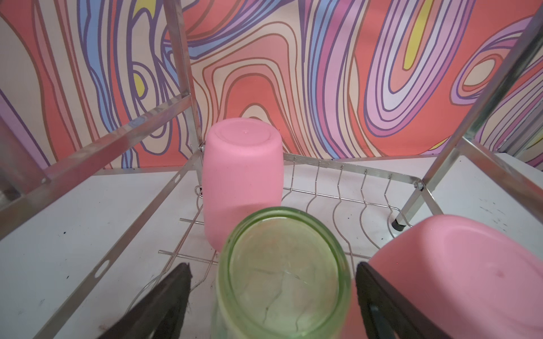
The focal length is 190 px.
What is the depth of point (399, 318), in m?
0.06
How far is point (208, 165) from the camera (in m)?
0.14
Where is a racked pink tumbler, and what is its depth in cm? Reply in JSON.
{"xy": [242, 175], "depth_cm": 13.4}
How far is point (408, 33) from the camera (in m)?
0.34
